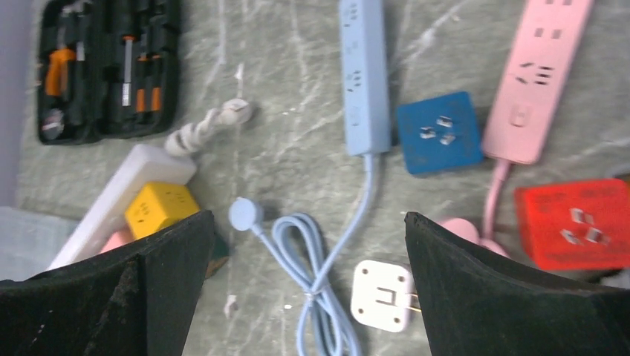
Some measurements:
If the pink power strip near (554, 18) and the white power strip near (149, 166) were both pushed rightward across the camera's view, which of the pink power strip near (554, 18) or the white power strip near (149, 166) would be in the lead? -> the pink power strip
Rotate the picture so its left edge becomes the top. Is the pink power strip near (554, 18) now below or above the blue plastic cube socket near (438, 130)? -> below
If the blue plastic cube socket tows the yellow cube near (163, 205) behind it, which way is the pair heading in the image, right or left? -> right
In normalised coordinates running from -1 at the left edge to +1 at the right edge, is the yellow cube near (163, 205)'s horizontal coordinate negative or positive? -> negative
Plotting raw top-origin pixel (x, y) centers on a standard y-up chart, which point sits nearer the chart's bottom, the pink power strip near (554, 18) or the white power strip near (149, 166)? -> the pink power strip
